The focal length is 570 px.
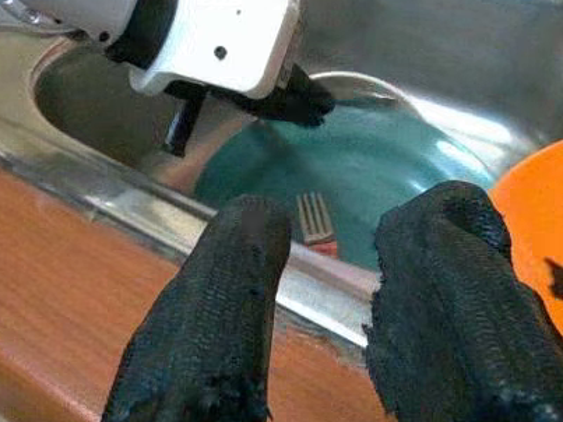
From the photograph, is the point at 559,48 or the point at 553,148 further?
the point at 559,48

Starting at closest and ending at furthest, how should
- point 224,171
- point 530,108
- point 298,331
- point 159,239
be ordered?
point 298,331 → point 159,239 → point 224,171 → point 530,108

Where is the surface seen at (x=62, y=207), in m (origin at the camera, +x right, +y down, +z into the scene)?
(-0.097, -0.002, 0.249)

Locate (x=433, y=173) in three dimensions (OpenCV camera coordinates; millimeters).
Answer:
(115, -29, 424)

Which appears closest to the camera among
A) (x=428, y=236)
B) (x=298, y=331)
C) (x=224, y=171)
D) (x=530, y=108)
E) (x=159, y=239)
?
(x=428, y=236)

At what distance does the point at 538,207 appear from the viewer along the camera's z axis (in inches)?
8.64

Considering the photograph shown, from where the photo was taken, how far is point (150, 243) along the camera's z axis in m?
0.231

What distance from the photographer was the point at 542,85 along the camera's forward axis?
18.46 inches

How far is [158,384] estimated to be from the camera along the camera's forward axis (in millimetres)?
62

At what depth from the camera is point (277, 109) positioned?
1.062 ft

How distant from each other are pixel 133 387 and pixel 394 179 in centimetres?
38.9

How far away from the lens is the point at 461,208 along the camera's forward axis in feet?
0.306

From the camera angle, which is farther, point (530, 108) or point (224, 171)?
point (530, 108)

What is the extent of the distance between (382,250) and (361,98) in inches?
14.63

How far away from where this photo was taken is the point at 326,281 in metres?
0.211

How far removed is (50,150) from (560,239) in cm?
23.1

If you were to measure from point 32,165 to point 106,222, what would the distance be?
5.5 centimetres

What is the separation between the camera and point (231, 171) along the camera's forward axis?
423 millimetres

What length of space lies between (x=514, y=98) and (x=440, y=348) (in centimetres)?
47.8

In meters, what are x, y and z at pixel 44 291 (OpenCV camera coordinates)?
(-0.089, 0.030, 0.214)

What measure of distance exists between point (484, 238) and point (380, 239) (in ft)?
0.057

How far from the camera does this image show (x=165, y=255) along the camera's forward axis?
226mm
